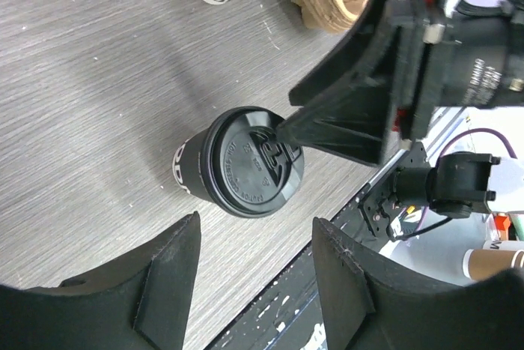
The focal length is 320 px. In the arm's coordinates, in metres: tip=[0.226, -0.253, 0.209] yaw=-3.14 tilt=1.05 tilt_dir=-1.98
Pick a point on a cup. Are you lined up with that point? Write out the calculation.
Cup: at (237, 169)
Spot straight below the gripper: (139, 207)
Error right in the image ≈ 0.040 m
Error up in the image ≈ 0.032 m
Image right, in the arm's axes = (cos(yaw), sin(yaw)) = (cos(-3.14), sin(-3.14)) = (-1.000, -0.002)
Image up, in the arm's axes = (-sin(yaw), cos(yaw)) = (0.002, -1.000)
Move = error right * image right + error up * image up = 0.040 * (-1.000, -0.002) + 0.032 * (0.002, -1.000) = (-0.040, -0.032) m
New position = tip + move = (0.226, -0.253) + (-0.040, -0.032) = (0.186, -0.285) m
Distance to move = sqrt((-0.040)^2 + (-0.032)^2) = 0.051 m
Lined up (within 0.02 m)? 0.051 >= 0.02, so no
